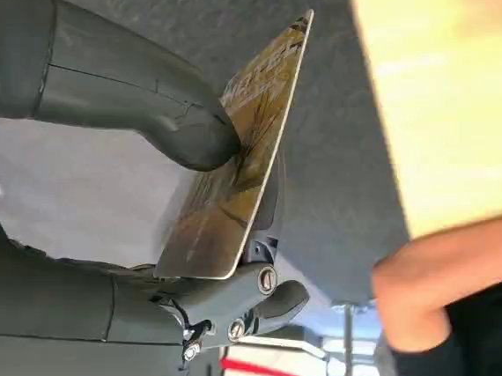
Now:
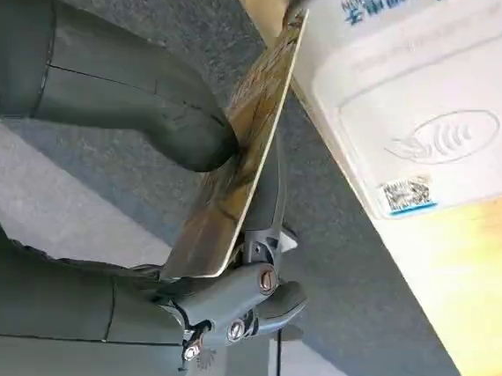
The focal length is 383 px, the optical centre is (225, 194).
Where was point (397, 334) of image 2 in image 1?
[355, 239]
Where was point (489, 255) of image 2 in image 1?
[466, 38]
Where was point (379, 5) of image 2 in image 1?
out of view
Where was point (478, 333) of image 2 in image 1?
[434, 161]
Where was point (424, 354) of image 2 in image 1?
[375, 260]
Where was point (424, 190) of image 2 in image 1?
out of view
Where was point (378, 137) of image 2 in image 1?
out of view
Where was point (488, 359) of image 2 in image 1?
[436, 200]
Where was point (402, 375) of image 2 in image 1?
[352, 278]
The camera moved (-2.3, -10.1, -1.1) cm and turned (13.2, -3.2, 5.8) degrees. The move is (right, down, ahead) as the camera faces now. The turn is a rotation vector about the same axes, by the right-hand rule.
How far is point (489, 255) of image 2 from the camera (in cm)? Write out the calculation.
Same point in image 1: (466, 38)
Lens distortion: small
With the camera's turn undone = (466, 38) rotated by (-13.2, 3.2, -5.8) degrees = (466, 107)
Disparity in y = 107 - 255 = -148 px
Pixels from centre = 107 - 194 = -87 px
Depth = (focal length × move down - pixels from centre × move ahead) / disparity = (383 × (-10.1) - (-87) × (-1.1)) / (-148) = (-3868.3 - 95.7) / (-148) = -3964 / (-148) = 26.8 cm
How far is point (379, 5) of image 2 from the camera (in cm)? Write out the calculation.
Same point in image 1: out of view, so can't triangulate
Estimated depth ≈ 12.2 cm
